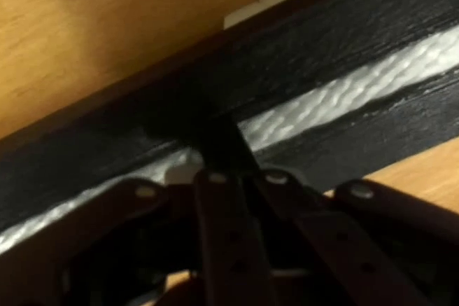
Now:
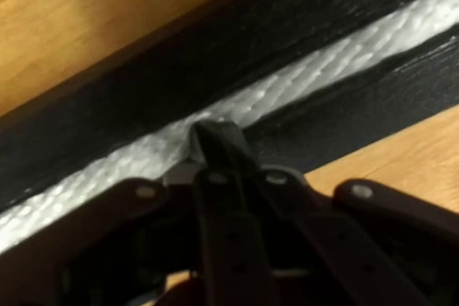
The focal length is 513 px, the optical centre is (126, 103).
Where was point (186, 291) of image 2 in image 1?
on the gripper
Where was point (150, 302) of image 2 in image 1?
on the gripper
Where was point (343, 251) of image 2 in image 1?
on the gripper
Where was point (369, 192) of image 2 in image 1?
on the gripper
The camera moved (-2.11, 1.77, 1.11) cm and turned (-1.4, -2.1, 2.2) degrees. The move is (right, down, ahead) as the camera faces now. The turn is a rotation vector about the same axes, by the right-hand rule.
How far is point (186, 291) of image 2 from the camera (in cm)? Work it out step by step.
In image 1: it moves with the camera, so can't triangulate
Depth by eye ≈ 9.2 cm
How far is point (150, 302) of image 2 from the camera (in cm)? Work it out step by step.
In image 1: it moves with the camera, so can't triangulate
Depth by eye ≈ 12.1 cm
